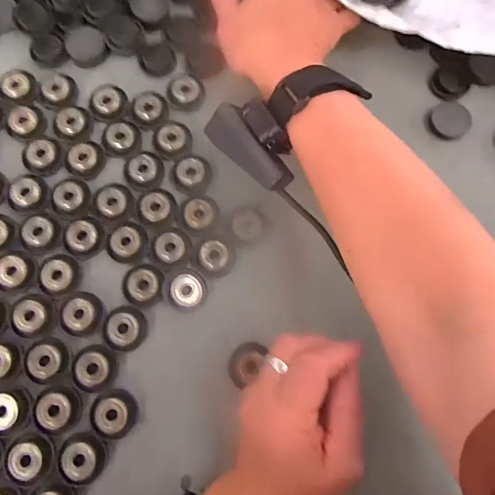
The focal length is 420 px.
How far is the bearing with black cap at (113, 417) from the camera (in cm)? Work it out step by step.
Edge pixels: (114, 389), (114, 439)
Actual span ≈ 3.4 cm
Span in the image = 439 - 389 = 50 px
Depth = focal length · actual span / span in the image = 420 · 3.4 / 50 = 28.6 cm
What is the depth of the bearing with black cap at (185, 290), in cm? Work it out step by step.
Edge pixels: (167, 290), (207, 290)
Actual span ≈ 2.9 cm
Span in the image = 207 - 167 = 40 px
Depth = focal length · actual span / span in the image = 420 · 2.9 / 40 = 30.4 cm
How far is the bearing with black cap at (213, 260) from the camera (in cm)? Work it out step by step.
Edge pixels: (196, 257), (234, 257)
Actual span ≈ 2.9 cm
Span in the image = 234 - 196 = 38 px
Depth = focal length · actual span / span in the image = 420 · 2.9 / 38 = 32.1 cm
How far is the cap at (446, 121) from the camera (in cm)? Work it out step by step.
Edge pixels: (426, 121), (472, 121)
Actual span ≈ 3.8 cm
Span in the image = 472 - 426 = 46 px
Depth = focal length · actual span / span in the image = 420 · 3.8 / 46 = 34.7 cm
